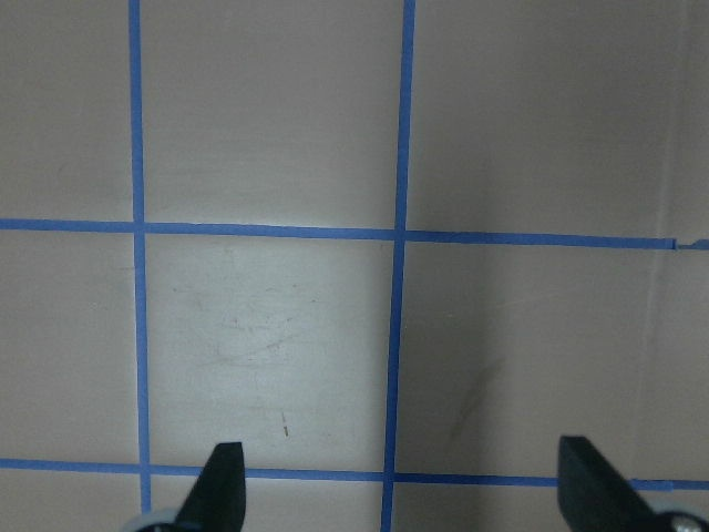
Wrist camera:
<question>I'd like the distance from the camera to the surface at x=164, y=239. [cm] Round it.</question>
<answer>Approximately 48cm.</answer>
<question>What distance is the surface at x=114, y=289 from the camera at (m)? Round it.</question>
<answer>Approximately 0.49m.</answer>
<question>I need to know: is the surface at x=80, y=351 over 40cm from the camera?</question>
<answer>Yes.</answer>
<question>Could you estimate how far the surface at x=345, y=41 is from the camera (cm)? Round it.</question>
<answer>Approximately 45cm.</answer>
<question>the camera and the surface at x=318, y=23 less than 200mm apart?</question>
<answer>No.</answer>
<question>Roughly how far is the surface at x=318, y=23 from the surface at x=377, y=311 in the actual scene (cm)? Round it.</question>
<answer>Approximately 26cm.</answer>
